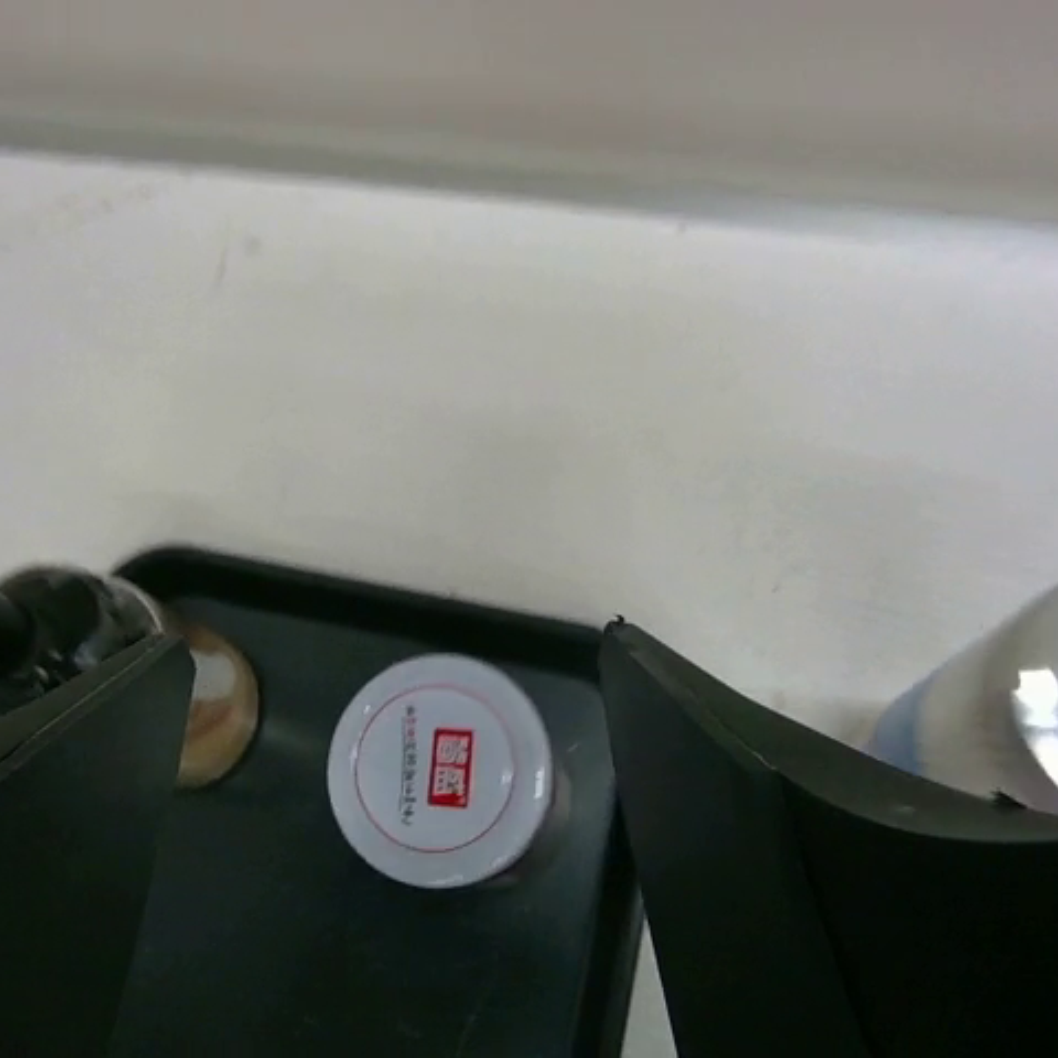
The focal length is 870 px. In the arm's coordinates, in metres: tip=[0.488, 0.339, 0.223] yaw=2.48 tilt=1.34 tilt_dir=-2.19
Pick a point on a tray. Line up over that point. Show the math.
Tray: pixel (278, 948)
Where the gripper would land: (480, 760)
Error right in the image ~ -0.092 m
Error up in the image ~ -0.043 m
Image right, in the arm's axes = (cos(yaw), sin(yaw)) = (cos(2.48), sin(2.48)) = (-0.789, 0.614)
Image up, in the arm's axes = (-sin(yaw), cos(yaw)) = (-0.614, -0.789)
Move = error right * image right + error up * image up = -0.092 * (-0.789, 0.614) + (-0.043) * (-0.614, -0.789) = (0.099, -0.023) m
Goal = tip + move = (0.488, 0.339) + (0.099, -0.023) = (0.587, 0.316) m
Distance to move = sqrt(0.099**2 + (-0.023)**2) = 0.102 m
Lined up to begin with (within 0.02 m)? 0.102 >= 0.02, so no
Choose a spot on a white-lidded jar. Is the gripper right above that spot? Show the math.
White-lidded jar: pixel (441, 772)
Where the gripper would land: (480, 760)
Error right in the image ~ -0.011 m
Error up in the image ~ -0.002 m
Image right, in the arm's axes = (cos(yaw), sin(yaw)) = (cos(2.48), sin(2.48)) = (-0.789, 0.614)
Image up, in the arm's axes = (-sin(yaw), cos(yaw)) = (-0.614, -0.789)
Move = error right * image right + error up * image up = -0.011 * (-0.789, 0.614) + (-0.002) * (-0.614, -0.789) = (0.010, -0.005) m
Goal = tip + move = (0.488, 0.339) + (0.010, -0.005) = (0.498, 0.334) m
Distance to move = sqrt(0.010**2 + (-0.005)**2) = 0.011 m
Lined up (within 0.02 m)? 0.011 < 0.02, so yes
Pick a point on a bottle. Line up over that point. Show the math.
Bottle: pixel (1019, 721)
Where the gripper would land: (480, 760)
Error right in the image ~ 0.111 m
Error up in the image ~ -0.010 m (measured parallel to the ground, though from here the point appears above the landing spot)
Image right, in the arm's axes = (cos(yaw), sin(yaw)) = (cos(2.48), sin(2.48)) = (-0.789, 0.614)
Image up, in the arm's axes = (-sin(yaw), cos(yaw)) = (-0.614, -0.789)
Move = error right * image right + error up * image up = 0.111 * (-0.789, 0.614) + (-0.010) * (-0.614, -0.789) = (-0.081, 0.076) m
Goal = tip + move = (0.488, 0.339) + (-0.081, 0.076) = (0.407, 0.415) m
Distance to move = sqrt((-0.081)**2 + 0.076**2) = 0.111 m
Lined up to begin with (within 0.02 m)? 0.111 >= 0.02, so no
